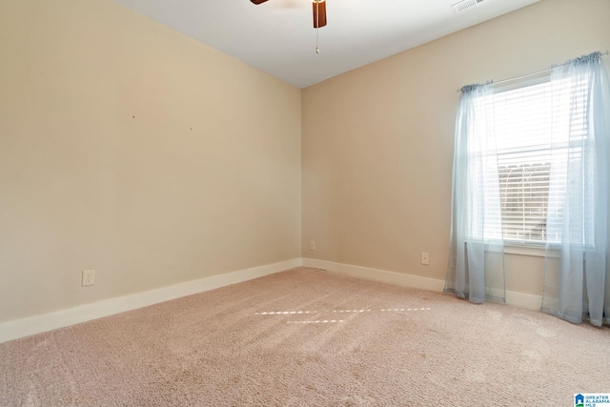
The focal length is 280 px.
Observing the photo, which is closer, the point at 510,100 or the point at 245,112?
the point at 510,100

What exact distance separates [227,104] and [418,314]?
291 cm

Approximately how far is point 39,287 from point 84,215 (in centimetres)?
56

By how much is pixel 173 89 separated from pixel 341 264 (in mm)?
2795

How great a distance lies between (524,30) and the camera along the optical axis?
97.3 inches

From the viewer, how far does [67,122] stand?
7.01 ft

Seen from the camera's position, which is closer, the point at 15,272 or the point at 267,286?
the point at 15,272

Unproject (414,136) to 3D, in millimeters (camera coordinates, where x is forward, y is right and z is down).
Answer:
(3129, 1211, -741)

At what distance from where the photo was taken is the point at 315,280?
3359 millimetres

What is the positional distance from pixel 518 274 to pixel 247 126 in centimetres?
320

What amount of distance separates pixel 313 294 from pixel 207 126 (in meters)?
2.10

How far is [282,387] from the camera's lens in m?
1.38

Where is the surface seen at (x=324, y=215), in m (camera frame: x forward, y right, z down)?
(3.94, 0.27, 0.17)

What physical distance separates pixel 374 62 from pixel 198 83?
2.07 m

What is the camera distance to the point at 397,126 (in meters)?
3.25

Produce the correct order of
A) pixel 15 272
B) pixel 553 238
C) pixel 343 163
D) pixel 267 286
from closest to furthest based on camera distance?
1. pixel 15 272
2. pixel 553 238
3. pixel 267 286
4. pixel 343 163

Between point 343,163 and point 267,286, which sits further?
point 343,163

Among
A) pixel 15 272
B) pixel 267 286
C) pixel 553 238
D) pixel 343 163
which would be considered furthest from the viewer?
pixel 343 163

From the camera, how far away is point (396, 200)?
3258mm

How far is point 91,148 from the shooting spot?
2252mm

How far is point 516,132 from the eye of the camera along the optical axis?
2.53 m

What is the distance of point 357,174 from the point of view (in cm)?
360

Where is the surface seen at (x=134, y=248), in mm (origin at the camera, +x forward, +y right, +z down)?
(2496, -1506, 397)
